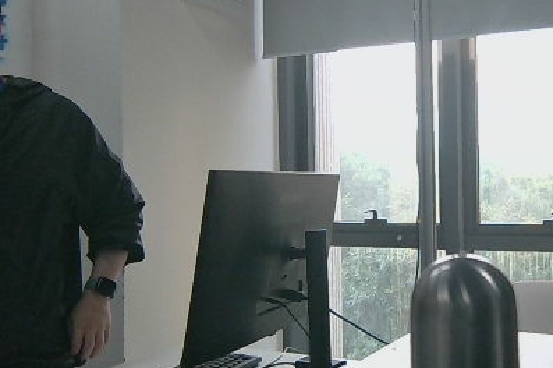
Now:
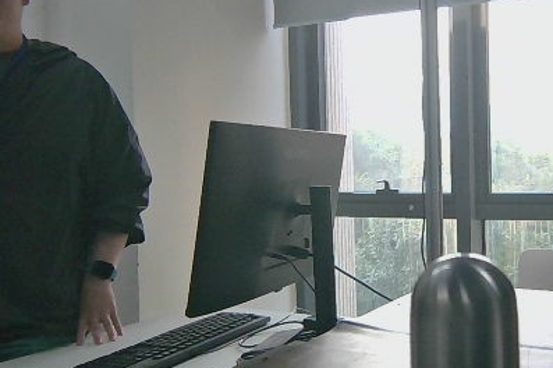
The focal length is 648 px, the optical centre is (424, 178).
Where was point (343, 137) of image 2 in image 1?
[336, 176]
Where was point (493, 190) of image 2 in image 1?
[481, 220]
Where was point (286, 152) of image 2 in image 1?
[282, 197]
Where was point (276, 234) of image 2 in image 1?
[271, 279]
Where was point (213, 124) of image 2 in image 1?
[212, 173]
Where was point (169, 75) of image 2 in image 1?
[158, 107]
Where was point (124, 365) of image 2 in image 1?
out of view
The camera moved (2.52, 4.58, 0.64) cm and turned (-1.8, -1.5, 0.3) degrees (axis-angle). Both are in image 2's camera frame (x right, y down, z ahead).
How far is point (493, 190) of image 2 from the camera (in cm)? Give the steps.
Match in image 1: (481, 220)
Lens distortion: small
Without the rotation = (481, 220) rotated by (1.8, 1.5, -0.3) degrees = (498, 199)
Disparity in y = 199 - 190 = 9 px, too small to triangulate
Estimated depth ~ 289.1 cm
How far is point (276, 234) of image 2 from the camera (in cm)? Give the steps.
Match in image 1: (271, 279)
Lens distortion: small
Without the rotation = (271, 279) rotated by (1.8, 1.5, -0.3) degrees = (290, 258)
Disparity in y = 258 - 234 = 24 px
Pixels from centre = 258 - 178 = 80 px
Depth = (focal length * move down - pixels from centre * move ahead) / disparity = (648 * 4.58 - 80 * 0.64) / 24 = (2967.84 - 51.2) / 24 = 2916.64 / 24 = 121.5 cm
